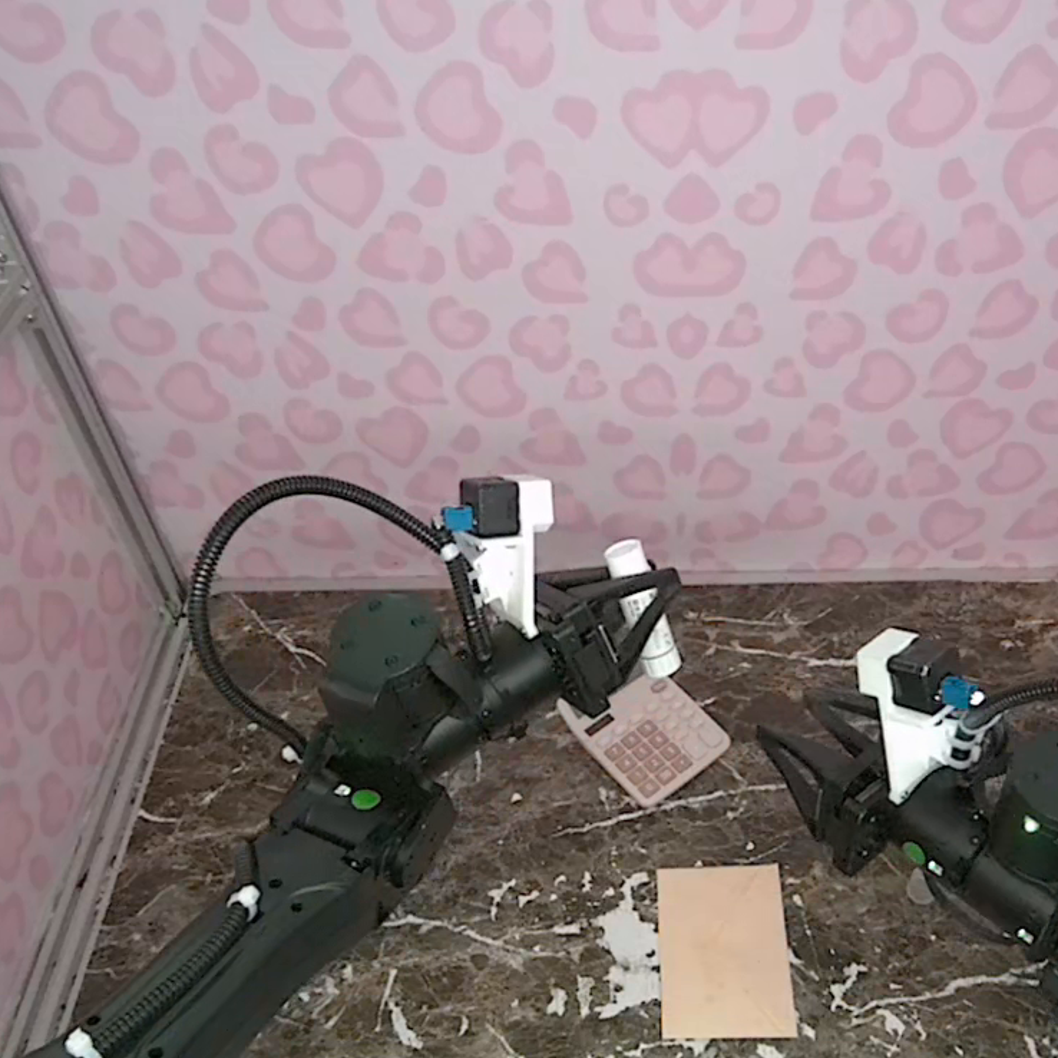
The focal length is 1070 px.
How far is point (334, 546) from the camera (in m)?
1.223
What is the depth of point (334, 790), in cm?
59.2
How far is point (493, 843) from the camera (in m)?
1.012
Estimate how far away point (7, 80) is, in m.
0.858
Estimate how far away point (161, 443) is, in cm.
112.5
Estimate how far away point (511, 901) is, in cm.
97.5
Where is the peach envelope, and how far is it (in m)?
(727, 971), 0.929 m
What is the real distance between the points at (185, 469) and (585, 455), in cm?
43.0
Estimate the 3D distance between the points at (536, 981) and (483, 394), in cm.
57.3
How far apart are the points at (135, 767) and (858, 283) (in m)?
0.862
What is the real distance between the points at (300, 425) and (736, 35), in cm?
55.7
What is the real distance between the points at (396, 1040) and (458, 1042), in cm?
5.2
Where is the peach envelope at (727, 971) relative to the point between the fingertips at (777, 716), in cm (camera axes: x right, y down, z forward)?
-1.0, 23.1, 24.0
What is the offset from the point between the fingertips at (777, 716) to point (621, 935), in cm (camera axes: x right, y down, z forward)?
-10.2, 20.7, 26.9
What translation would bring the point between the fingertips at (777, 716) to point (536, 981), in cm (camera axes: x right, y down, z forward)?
-17.5, 23.8, 23.5
